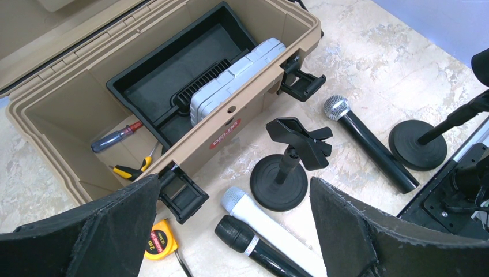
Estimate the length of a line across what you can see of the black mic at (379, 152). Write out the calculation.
Real span ≈ 23.0 cm
Edges: (328, 99), (415, 188)
Apparent span = sqrt((415 - 328)^2 + (188 - 99)^2) = 124 px
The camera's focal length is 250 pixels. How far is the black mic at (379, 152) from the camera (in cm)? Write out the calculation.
Depth = focal length * real span / apparent span = 250 * 23.0 / 124 = 46.4 cm
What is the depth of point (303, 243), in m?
0.433
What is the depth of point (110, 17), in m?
0.391
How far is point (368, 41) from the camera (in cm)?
61.8
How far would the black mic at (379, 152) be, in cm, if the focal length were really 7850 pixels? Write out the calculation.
Depth = focal length * real span / apparent span = 7850 * 23.0 / 124 = 1456.0 cm
